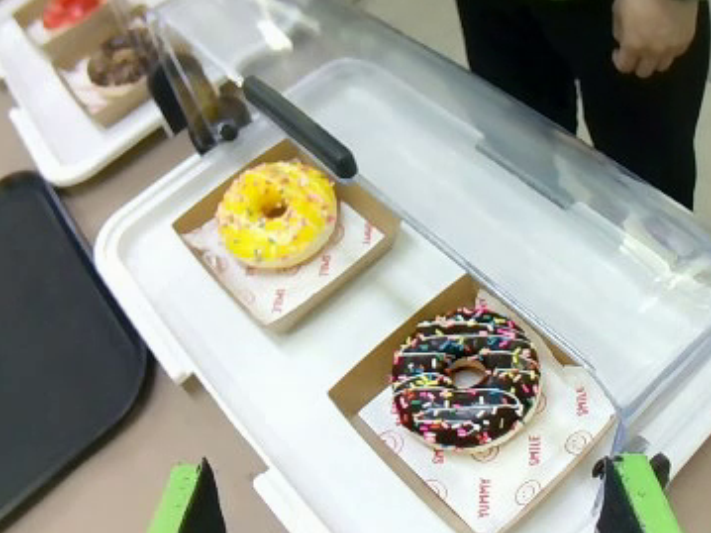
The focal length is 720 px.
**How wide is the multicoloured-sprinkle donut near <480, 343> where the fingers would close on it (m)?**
0.088 meters.

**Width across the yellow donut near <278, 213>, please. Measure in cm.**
8.9 centimeters.

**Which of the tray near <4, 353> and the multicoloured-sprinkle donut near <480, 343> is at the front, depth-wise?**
The multicoloured-sprinkle donut.

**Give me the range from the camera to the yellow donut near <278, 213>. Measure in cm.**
53.3 centimeters.

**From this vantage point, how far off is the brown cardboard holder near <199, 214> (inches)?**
21.8 inches.

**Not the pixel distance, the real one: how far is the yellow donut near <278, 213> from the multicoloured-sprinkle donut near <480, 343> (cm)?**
20.0 centimeters.

